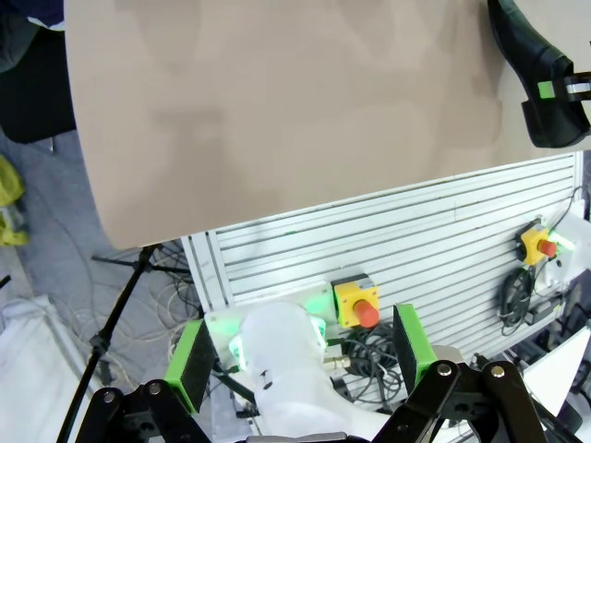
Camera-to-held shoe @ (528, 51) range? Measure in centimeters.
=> 34.2
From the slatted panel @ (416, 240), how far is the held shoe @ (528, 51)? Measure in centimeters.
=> 41.9
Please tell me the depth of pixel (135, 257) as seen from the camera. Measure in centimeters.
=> 130.9
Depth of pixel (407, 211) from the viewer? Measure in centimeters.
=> 62.4
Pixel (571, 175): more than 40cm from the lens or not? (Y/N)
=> Y
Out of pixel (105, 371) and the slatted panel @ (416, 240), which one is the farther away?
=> pixel (105, 371)
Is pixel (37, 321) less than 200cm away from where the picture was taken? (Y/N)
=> Y
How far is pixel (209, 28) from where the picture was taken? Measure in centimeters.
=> 33.6
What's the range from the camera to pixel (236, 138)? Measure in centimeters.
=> 38.4
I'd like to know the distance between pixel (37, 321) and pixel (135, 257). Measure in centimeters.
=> 64.7
